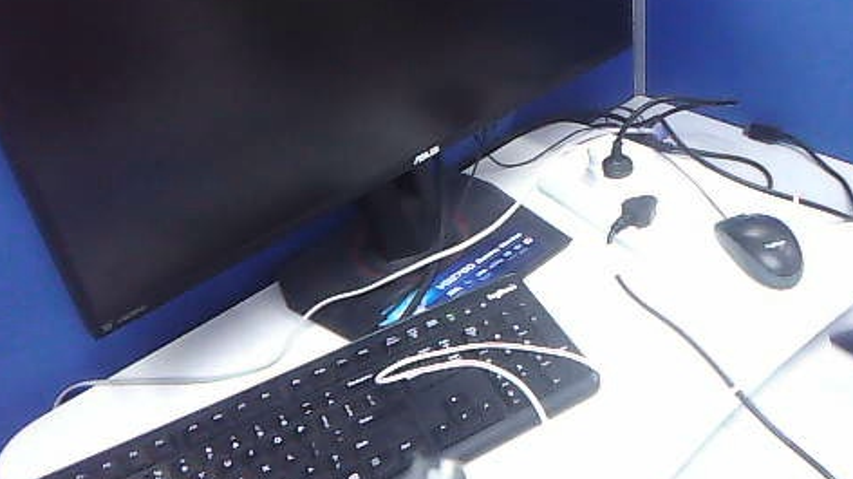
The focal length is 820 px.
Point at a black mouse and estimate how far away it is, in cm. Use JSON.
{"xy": [761, 244], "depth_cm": 78.5}
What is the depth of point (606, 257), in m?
0.841
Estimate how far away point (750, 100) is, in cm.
108.7
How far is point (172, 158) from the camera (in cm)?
58.8
